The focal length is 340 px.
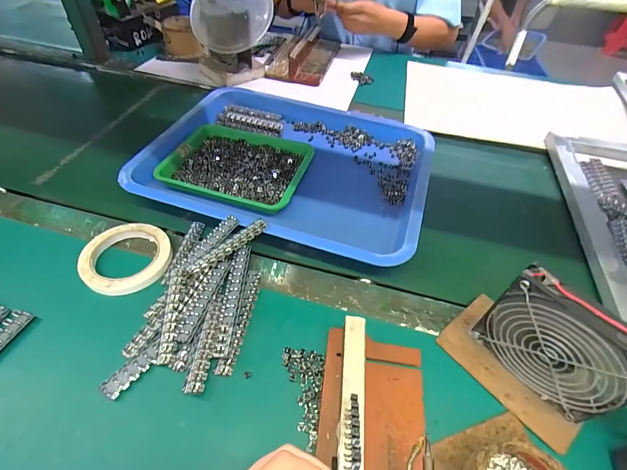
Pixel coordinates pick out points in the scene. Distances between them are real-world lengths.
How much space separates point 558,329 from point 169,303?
38.0 cm

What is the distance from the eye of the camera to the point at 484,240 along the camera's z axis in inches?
20.23

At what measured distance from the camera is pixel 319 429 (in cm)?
31.4

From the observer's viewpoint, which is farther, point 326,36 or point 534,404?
point 326,36

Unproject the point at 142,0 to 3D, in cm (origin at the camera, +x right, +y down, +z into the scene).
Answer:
(-44.0, -60.3, 87.7)

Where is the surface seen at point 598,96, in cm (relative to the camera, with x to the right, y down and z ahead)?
(67.0, -32.6, 80.1)

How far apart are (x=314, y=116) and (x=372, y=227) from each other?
29.0cm

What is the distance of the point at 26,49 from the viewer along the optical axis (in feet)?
2.692

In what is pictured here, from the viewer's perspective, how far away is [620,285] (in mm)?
422

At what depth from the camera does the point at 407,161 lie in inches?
23.84

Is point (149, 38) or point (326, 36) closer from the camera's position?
point (149, 38)

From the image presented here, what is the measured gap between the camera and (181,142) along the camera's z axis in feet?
1.890

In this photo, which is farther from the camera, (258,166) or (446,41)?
(446,41)

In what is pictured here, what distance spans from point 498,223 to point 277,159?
1.211 ft

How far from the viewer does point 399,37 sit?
88.4cm

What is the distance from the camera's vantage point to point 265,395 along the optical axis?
1.109 feet

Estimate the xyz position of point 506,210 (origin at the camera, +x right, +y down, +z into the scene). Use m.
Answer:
(0.308, -0.040, 0.544)

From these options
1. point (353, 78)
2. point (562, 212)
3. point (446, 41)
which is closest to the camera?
point (562, 212)

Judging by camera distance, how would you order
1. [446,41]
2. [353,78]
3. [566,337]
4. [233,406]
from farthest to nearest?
[446,41], [353,78], [233,406], [566,337]

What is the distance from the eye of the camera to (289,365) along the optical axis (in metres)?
0.353

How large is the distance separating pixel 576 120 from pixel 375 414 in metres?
0.790

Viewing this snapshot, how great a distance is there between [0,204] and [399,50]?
101.4 centimetres

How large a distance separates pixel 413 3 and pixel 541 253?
0.763 metres
